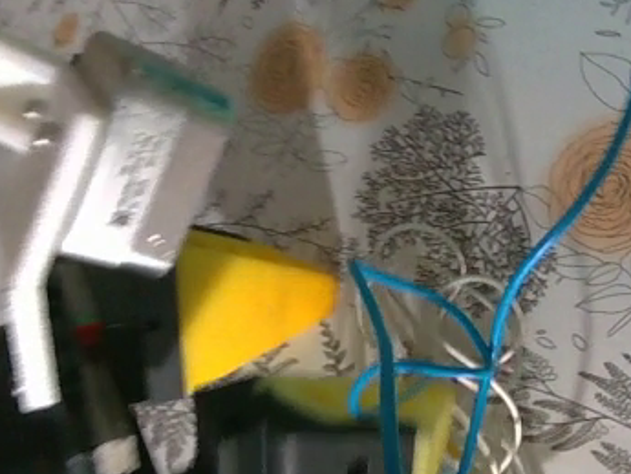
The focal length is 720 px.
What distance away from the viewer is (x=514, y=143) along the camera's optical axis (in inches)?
8.89

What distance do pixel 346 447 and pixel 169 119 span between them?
7.5 cm

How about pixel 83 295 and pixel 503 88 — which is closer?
pixel 83 295

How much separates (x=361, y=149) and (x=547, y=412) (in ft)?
0.382

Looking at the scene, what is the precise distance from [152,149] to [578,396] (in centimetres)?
13.5

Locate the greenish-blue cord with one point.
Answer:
(390, 388)

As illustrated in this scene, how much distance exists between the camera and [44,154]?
0.143 metres

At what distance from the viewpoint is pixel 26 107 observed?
14.8cm

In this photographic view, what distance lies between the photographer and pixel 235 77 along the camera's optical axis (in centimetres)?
31.6

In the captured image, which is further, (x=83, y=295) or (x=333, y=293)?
(x=333, y=293)

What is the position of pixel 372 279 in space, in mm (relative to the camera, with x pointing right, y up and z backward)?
(20, -14, -245)

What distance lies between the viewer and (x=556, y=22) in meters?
0.224

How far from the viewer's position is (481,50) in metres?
0.240

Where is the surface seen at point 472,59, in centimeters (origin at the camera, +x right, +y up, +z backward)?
(5.4, 6.1, -24.2)

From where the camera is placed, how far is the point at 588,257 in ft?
0.667

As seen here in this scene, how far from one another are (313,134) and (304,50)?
1.47 inches

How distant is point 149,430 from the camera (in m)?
0.308
